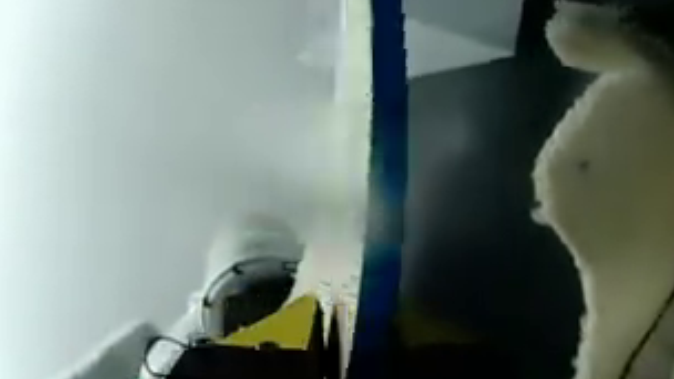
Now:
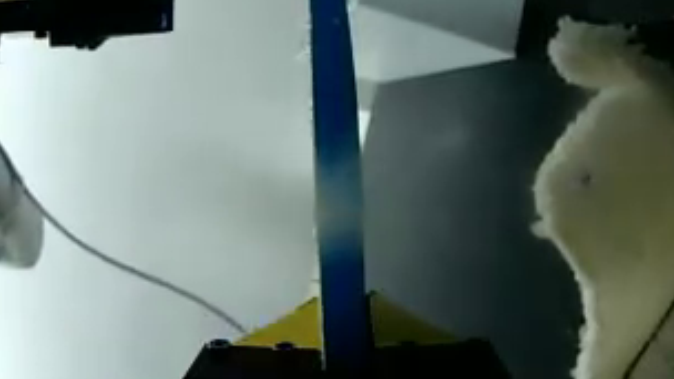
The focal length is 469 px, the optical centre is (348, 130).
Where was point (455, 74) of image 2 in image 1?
[456, 73]
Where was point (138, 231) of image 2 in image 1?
[140, 235]
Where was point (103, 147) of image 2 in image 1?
[105, 151]
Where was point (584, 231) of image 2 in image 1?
[583, 218]
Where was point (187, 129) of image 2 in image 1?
[189, 133]
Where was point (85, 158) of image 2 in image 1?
[87, 161]
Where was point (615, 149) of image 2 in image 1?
[612, 135]
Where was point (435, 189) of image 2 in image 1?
[436, 189]
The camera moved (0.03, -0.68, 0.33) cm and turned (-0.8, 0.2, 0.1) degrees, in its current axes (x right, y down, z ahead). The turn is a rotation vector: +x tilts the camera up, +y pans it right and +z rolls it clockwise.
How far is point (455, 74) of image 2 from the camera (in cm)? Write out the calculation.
In image 1: (456, 73)
Lens distortion: small
Corrected for the turn = (456, 73) rotated by (0.8, -0.2, -0.1) degrees = (454, 66)
Shift in y = 66 - 74 = -8 px, too small to triangulate
Estimated depth ≈ 48.1 cm
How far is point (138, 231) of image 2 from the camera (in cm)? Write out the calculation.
In image 1: (140, 235)
Lens distortion: too large to triangulate
Estimated depth ≈ 148.7 cm
